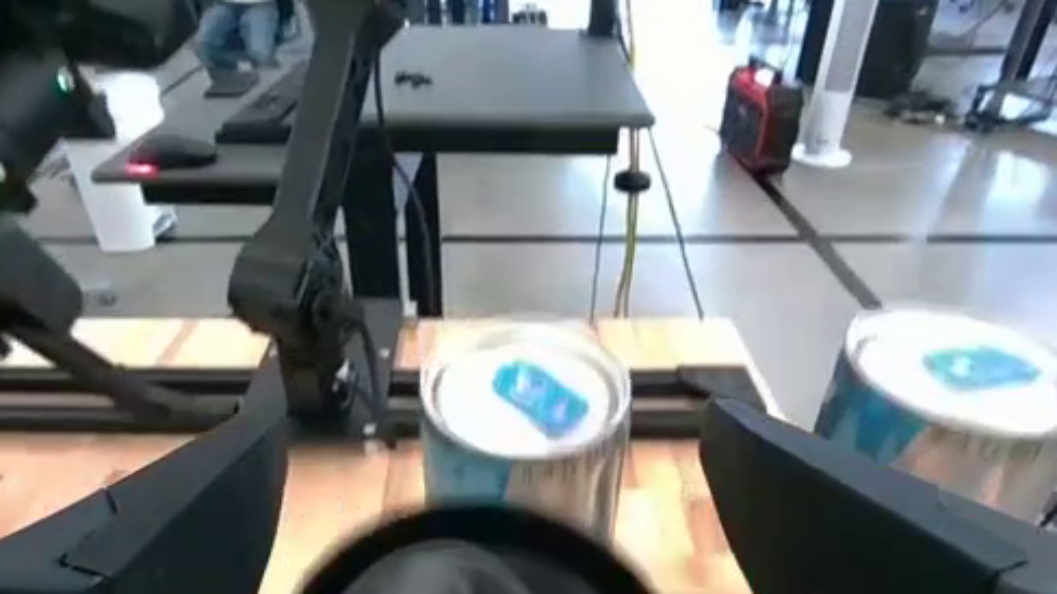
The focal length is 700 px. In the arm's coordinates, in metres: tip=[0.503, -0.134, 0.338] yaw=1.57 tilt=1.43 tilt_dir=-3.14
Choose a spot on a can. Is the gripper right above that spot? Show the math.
Can: pixel (525, 386)
Going straight down, the gripper lands at: (500, 516)
Gap right in the image ~ 0.010 m
Gap up in the image ~ 0.055 m
Image right, in the arm's axes = (cos(yaw), sin(yaw)) = (cos(1.57), sin(1.57)) = (0.001, 1.000)
Image up, in the arm's axes = (-sin(yaw), cos(yaw)) = (-1.000, 0.001)
Move = gap right * image right + gap up * image up = 0.010 * (0.001, 1.000) + 0.055 * (-1.000, 0.001) = (-0.055, 0.010) m
Target = tip + move = (0.503, -0.134) + (-0.055, 0.010) = (0.448, -0.124) m
Distance to move = sqrt((-0.055)**2 + 0.010**2) = 0.056 m
Lined up (within 0.02 m)? 0.056 >= 0.02, so no
